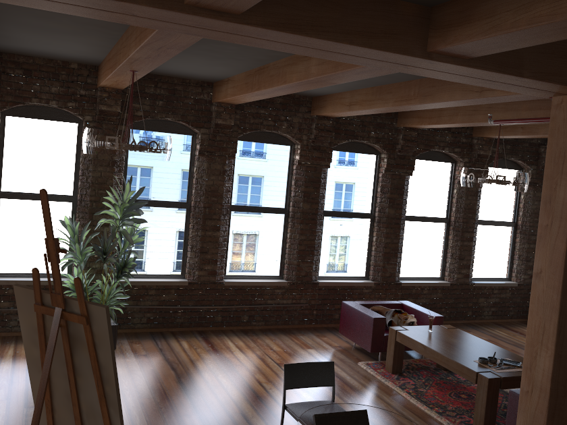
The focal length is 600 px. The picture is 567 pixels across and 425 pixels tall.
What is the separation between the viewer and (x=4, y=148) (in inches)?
291

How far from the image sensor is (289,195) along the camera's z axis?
347 inches

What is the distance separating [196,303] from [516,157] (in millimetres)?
5899

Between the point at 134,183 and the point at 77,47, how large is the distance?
2.24m

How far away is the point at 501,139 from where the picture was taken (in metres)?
9.93

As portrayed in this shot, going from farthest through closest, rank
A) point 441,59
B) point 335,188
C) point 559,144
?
point 335,188, point 559,144, point 441,59

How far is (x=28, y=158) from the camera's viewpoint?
7489 mm

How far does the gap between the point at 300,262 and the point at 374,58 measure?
5421 mm

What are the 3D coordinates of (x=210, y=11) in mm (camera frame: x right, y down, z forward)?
(-373, -1024, 3035)

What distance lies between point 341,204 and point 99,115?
3.79 m

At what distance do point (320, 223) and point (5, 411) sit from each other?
4916 millimetres

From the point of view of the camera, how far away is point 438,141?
31.1 ft

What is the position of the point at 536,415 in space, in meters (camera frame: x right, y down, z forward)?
(1.91, 1.53, 4.49)

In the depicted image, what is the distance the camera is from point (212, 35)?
345 cm

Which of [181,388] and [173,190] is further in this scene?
[173,190]

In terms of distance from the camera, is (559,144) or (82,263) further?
(82,263)

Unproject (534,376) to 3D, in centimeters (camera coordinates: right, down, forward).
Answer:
(191, 125, 453)

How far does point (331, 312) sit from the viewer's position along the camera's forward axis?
29.8 ft

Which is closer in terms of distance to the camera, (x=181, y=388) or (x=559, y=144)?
(x=559, y=144)

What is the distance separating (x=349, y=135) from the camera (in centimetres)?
885

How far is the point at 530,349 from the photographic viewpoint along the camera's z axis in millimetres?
4570

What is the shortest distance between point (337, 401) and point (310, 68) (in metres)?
3.39

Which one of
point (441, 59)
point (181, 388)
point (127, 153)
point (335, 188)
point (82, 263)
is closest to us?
point (441, 59)
